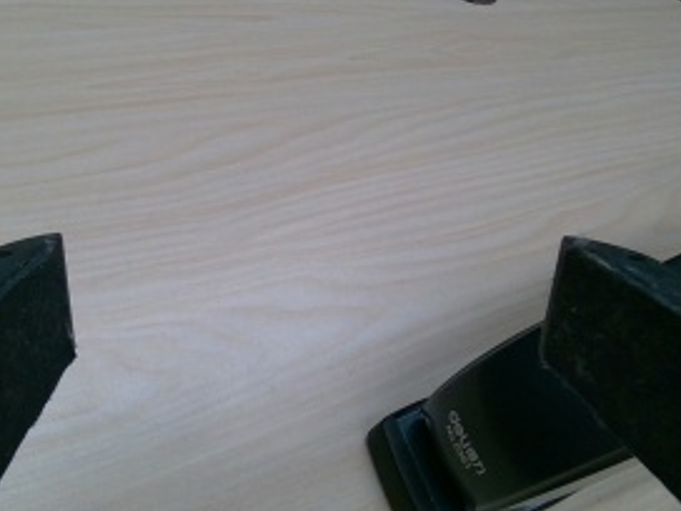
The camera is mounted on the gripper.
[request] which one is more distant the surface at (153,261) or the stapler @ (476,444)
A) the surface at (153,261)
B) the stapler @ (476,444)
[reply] A)
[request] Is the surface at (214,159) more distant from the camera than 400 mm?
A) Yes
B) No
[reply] B)
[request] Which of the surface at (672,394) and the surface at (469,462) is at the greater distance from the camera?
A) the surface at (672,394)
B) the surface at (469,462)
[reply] B)
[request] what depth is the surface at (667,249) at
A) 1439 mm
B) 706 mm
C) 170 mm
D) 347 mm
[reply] D)
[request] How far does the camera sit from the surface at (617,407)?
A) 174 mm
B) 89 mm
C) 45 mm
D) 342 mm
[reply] B)
